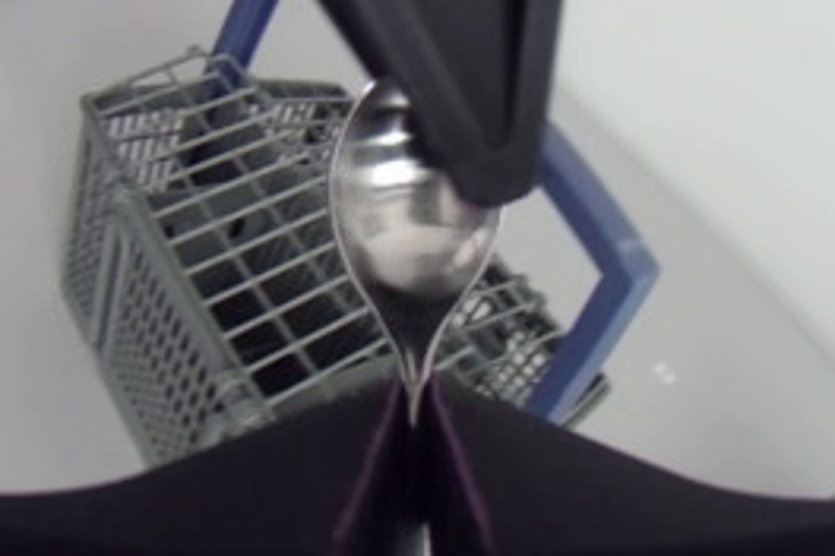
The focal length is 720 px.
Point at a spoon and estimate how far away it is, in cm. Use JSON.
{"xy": [412, 235], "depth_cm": 10.7}
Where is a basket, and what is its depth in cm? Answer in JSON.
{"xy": [222, 317], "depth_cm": 23.7}
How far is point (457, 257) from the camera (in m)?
0.107
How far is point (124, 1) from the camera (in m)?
0.599
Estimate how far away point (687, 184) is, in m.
0.782
